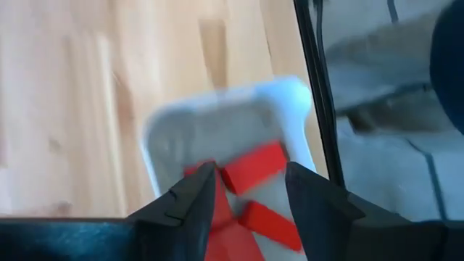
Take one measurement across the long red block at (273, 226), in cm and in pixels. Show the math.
True span ≈ 2.4 cm
Endpoints: (268, 237), (279, 215)
Span in pixels = √((279 − 268)² + (237 − 215)²) = 25 px
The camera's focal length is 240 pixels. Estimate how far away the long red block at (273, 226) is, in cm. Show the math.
Depth = focal length × true span / span in pixels = 240 × 2.4 / 25 = 23.0 cm
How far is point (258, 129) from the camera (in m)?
0.267
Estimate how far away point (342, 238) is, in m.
0.062
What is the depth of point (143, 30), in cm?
24.1
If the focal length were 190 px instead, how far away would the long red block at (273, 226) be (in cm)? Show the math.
Depth = focal length × true span / span in pixels = 190 × 2.4 / 25 = 18.2 cm
